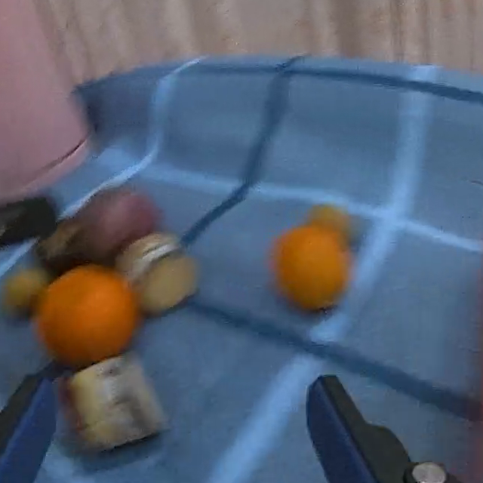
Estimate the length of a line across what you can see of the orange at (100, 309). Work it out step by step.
Real size ~ 4.8 cm
Endpoints: (40, 339), (133, 293)
Size in the image = sqrt((133 - 40)**2 + (339 - 293)**2) = 104 px
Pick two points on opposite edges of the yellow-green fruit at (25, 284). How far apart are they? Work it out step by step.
Real size ~ 3.0 cm
Endpoints: (9, 313), (35, 268)
Size in the image = sqrt((35 - 9)**2 + (313 - 268)**2) = 52 px
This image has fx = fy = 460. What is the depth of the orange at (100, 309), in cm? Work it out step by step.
Depth = focal length * real size / size in the image = 460 * 4.8 / 104 = 21.2 cm
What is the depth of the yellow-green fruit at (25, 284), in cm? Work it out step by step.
Depth = focal length * real size / size in the image = 460 * 3.0 / 52 = 26.5 cm
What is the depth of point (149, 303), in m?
0.219
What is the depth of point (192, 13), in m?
1.004
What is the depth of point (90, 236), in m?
0.244
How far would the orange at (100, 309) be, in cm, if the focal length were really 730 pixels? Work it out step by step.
Depth = focal length * real size / size in the image = 730 * 4.8 / 104 = 33.7 cm
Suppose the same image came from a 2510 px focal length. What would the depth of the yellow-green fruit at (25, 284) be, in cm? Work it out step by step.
Depth = focal length * real size / size in the image = 2510 * 3.0 / 52 = 144.8 cm
